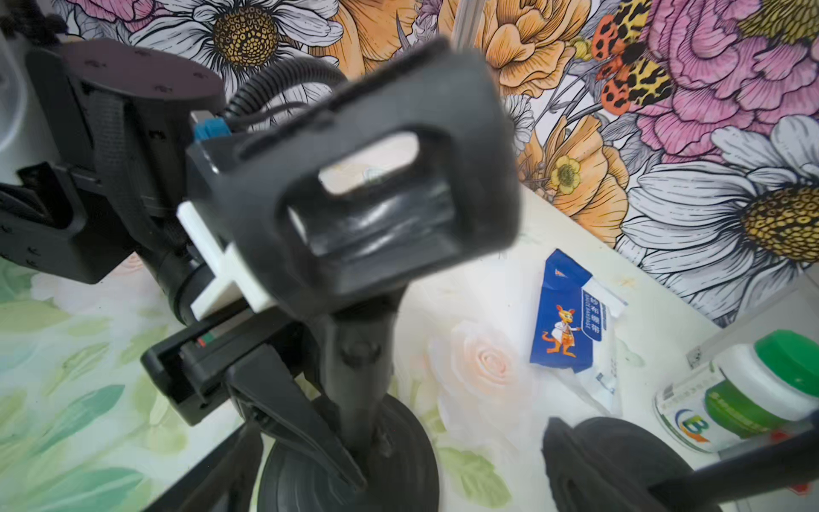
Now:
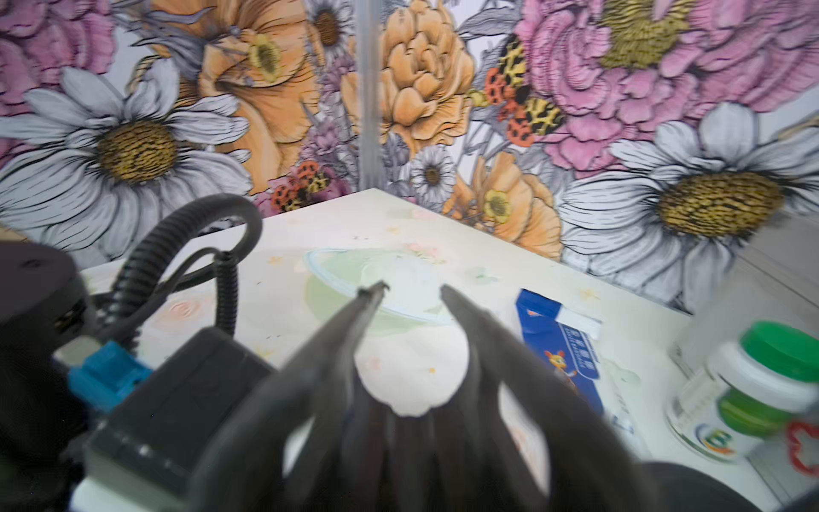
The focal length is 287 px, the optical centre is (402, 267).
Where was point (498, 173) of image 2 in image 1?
[578, 139]
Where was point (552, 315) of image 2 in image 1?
[579, 282]
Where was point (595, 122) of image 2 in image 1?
[707, 100]
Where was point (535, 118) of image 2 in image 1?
[638, 83]
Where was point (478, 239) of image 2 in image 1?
[536, 204]
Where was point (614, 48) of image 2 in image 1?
[762, 11]
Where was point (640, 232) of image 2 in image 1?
[712, 236]
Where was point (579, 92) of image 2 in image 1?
[701, 61]
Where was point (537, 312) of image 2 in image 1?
[565, 274]
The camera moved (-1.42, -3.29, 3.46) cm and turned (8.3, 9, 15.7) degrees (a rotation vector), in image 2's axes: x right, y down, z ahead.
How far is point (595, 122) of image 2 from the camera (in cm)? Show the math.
Match in image 1: (707, 100)
Lens distortion: small, but non-square pixels can throw off triangulation
Depth: about 40.9 cm
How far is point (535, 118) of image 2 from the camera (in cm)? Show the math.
Match in image 1: (638, 83)
Lens distortion: small, but non-square pixels can throw off triangulation
Depth: about 46.1 cm
